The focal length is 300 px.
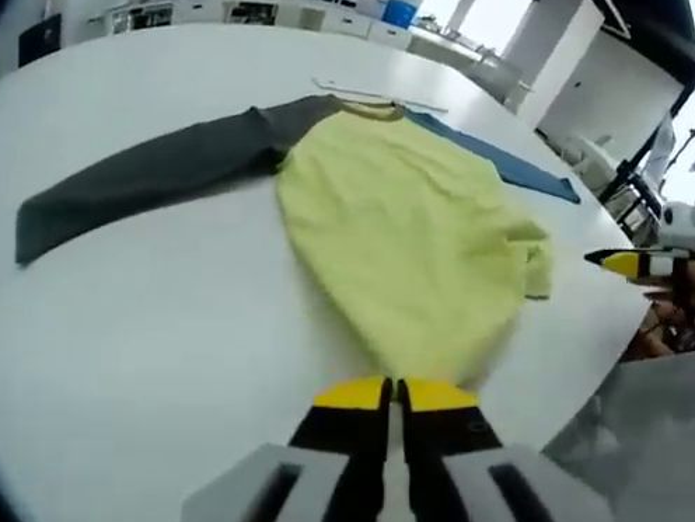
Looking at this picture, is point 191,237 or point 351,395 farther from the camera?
point 191,237

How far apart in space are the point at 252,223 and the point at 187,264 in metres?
0.065

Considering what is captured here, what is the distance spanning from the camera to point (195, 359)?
0.522 feet

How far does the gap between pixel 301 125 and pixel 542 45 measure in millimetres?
4550

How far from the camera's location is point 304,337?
19.0cm

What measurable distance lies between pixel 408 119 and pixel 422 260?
12.37 inches

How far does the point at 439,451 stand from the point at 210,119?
38.7cm

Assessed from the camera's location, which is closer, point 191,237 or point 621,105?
point 191,237

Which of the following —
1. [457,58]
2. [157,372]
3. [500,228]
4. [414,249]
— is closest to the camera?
[157,372]

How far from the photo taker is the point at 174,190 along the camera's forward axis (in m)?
0.227

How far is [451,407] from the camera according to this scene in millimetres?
83

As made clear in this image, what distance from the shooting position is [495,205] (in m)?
0.330

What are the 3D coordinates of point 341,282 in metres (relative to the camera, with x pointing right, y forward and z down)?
(-0.005, 0.218, 0.016)

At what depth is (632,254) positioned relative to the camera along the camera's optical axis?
226 mm

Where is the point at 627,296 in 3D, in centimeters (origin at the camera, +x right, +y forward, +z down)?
(49.2, 34.7, 7.0)

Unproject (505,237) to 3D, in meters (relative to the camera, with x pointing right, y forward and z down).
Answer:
(0.166, 0.281, -0.024)

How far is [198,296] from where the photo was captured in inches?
7.27

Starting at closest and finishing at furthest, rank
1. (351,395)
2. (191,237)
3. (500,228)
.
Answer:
(351,395)
(191,237)
(500,228)

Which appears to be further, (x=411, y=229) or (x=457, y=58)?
(x=457, y=58)

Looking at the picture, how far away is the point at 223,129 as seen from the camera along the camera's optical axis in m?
0.299

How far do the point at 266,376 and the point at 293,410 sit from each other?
26 millimetres

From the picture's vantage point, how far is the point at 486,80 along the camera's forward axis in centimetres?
230.4

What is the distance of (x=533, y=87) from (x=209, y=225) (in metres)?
4.583
